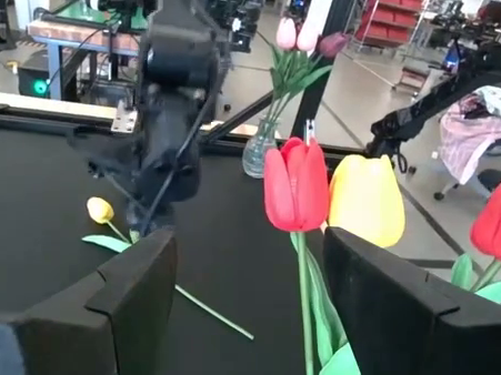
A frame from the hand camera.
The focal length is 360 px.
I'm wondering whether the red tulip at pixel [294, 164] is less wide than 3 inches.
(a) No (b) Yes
b
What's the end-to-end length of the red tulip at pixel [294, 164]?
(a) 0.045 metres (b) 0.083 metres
a
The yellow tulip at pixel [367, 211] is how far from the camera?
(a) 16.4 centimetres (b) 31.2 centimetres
a
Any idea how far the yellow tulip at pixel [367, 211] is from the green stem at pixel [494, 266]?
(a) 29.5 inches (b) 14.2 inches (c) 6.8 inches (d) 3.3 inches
d
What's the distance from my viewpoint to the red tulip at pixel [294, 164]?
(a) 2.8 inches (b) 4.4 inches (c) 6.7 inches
c
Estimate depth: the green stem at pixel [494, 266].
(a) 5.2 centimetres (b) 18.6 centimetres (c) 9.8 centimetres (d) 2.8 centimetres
b
